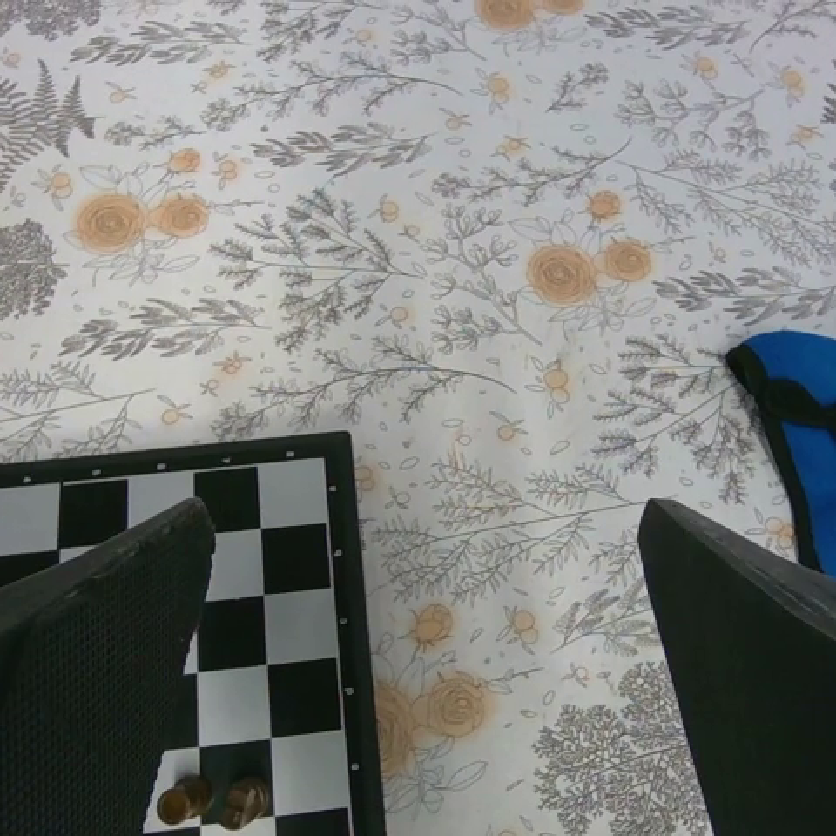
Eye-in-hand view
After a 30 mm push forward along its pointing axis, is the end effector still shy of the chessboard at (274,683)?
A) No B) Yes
B) Yes
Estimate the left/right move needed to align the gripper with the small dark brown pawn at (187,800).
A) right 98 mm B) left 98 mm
B) left 98 mm
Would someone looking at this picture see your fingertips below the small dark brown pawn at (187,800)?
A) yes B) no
B) no
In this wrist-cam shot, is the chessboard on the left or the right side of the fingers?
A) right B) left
B) left
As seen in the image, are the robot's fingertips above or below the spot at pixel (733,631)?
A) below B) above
B) above
